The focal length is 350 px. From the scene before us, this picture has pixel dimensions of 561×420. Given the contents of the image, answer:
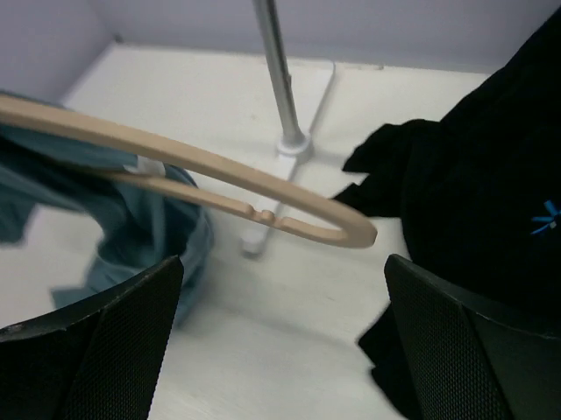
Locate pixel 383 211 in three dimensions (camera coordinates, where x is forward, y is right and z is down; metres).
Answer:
(0.456, 0.127, -0.006)

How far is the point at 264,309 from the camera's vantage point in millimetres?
430

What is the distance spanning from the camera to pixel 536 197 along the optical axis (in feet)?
1.111

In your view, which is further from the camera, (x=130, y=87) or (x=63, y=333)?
(x=130, y=87)

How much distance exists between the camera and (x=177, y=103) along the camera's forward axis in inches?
26.47

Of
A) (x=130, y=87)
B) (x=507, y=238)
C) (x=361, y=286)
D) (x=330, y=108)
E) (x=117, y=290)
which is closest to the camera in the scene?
(x=117, y=290)

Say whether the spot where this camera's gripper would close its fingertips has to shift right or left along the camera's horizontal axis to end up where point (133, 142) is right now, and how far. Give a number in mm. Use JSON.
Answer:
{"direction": "left", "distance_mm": 65}

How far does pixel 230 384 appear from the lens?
1.290 ft

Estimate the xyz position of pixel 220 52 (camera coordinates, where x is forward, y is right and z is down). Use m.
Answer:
(0.744, -0.145, -0.356)

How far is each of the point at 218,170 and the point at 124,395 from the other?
0.310ft

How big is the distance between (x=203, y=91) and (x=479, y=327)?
0.687 metres

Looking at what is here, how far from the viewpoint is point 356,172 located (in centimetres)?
50.3

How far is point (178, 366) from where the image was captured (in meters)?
0.416

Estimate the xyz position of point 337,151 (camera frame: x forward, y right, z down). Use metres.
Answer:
(0.531, 0.076, -0.098)

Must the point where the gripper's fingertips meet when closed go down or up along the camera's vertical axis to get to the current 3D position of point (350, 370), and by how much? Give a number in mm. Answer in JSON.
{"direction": "down", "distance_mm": 152}

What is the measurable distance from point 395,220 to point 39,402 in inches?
17.08

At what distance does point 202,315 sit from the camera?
44.3cm

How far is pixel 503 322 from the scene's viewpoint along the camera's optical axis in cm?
7.6

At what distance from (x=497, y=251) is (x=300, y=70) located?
0.480m

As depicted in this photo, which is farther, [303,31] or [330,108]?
[303,31]

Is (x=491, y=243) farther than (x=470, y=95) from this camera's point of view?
No

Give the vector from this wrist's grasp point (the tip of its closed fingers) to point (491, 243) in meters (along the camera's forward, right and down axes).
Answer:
(0.180, 0.198, 0.009)

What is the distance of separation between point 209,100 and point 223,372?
0.484 metres

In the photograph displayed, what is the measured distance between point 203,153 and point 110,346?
92 mm

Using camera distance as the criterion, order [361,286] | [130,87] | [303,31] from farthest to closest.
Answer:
[130,87]
[303,31]
[361,286]

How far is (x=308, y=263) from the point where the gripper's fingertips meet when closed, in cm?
30.4

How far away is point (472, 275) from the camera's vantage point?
1.063 feet
